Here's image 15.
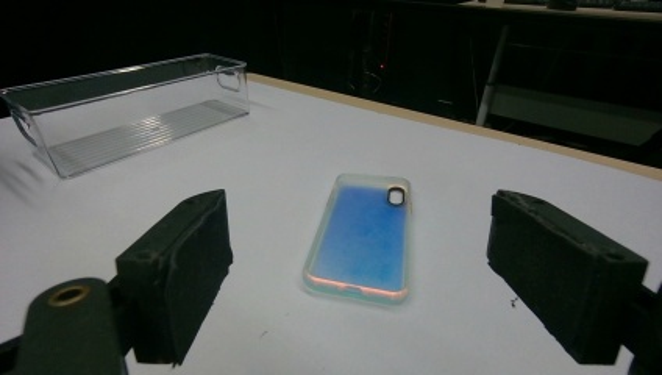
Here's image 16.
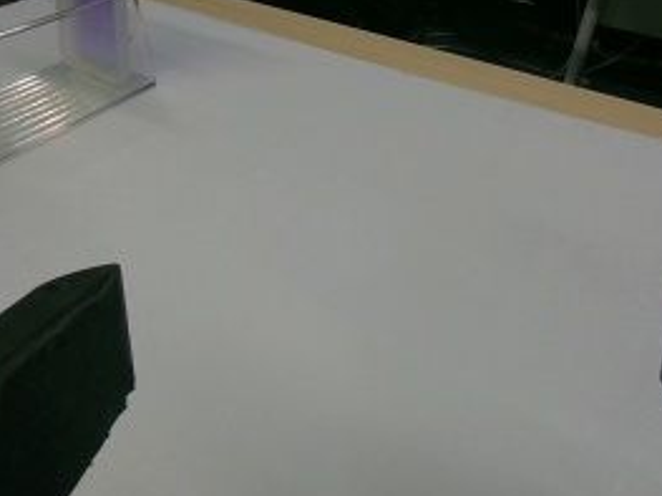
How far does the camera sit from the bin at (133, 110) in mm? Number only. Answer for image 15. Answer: 395
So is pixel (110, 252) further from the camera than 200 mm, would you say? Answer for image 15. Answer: yes
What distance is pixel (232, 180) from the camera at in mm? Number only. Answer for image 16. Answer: 336
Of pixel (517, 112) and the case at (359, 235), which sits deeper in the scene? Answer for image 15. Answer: pixel (517, 112)
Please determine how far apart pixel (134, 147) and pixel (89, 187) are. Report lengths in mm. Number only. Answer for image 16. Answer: 46
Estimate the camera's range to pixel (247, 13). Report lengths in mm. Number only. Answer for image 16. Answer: 575
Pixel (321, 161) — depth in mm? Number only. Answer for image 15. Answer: 388
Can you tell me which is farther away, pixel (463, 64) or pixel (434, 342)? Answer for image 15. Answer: pixel (463, 64)
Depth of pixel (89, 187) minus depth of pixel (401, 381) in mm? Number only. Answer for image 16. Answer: 100
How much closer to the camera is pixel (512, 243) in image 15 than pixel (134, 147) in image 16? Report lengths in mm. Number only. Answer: 275
